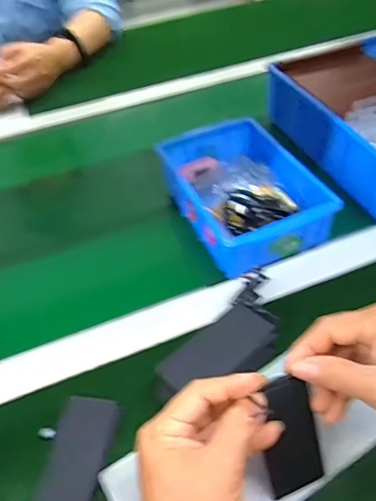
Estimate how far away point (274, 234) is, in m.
0.50
